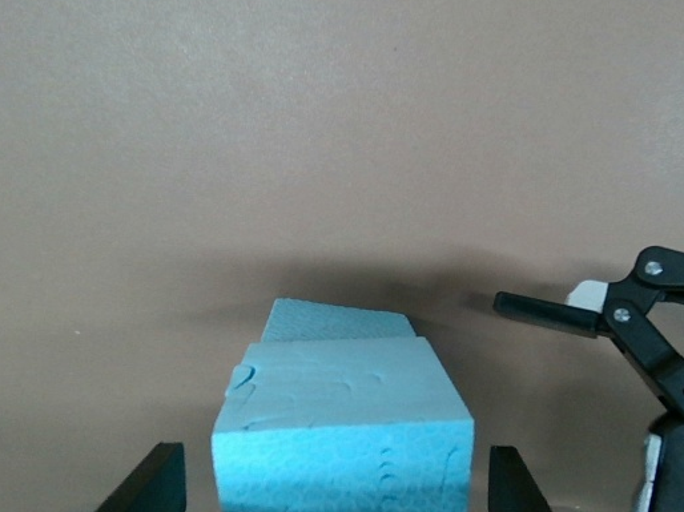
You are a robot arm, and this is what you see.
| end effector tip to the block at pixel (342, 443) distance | 6.2 cm |
